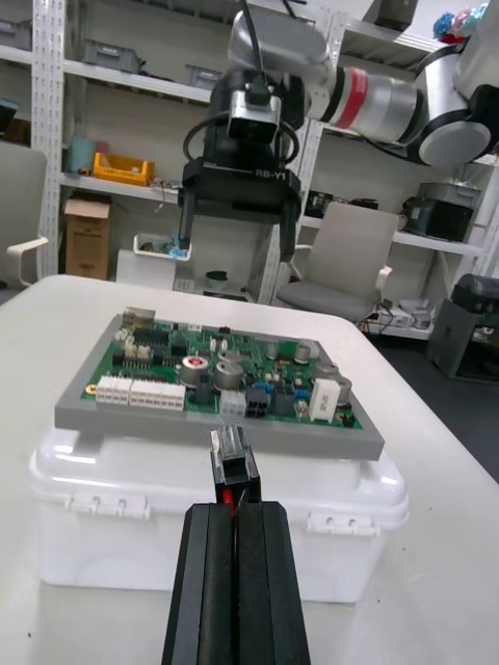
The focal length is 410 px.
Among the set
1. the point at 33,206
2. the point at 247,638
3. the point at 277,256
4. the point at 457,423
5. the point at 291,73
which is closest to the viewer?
the point at 247,638

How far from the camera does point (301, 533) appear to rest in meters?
0.262

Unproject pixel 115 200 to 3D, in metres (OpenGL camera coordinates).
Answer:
(-0.888, 0.897, -2.776)

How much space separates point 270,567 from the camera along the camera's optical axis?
0.283ft

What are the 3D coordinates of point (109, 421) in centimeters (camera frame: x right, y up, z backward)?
(-7.7, -5.1, -22.9)

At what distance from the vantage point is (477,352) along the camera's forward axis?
9.049 ft

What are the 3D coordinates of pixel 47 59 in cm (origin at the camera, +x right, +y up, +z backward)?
(-108.6, 148.8, -220.5)

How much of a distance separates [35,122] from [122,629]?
8.905ft

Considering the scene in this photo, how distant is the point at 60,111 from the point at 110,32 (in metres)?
0.729

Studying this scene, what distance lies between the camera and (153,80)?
7.553ft

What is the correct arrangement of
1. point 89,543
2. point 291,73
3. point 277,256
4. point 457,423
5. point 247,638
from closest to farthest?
point 247,638
point 89,543
point 291,73
point 457,423
point 277,256

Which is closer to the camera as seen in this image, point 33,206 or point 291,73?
point 291,73

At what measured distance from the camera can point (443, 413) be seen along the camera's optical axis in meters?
2.193

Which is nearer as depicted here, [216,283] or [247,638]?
[247,638]

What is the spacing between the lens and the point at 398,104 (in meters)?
0.468

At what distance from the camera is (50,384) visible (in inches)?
19.95

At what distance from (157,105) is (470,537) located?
299.0 centimetres

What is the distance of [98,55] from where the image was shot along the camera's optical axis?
2.239m

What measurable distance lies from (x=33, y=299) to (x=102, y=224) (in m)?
1.956

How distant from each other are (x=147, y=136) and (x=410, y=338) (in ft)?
7.794

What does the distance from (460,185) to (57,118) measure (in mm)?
2566

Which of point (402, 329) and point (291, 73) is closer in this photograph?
point (291, 73)

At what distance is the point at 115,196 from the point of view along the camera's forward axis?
2.766 m
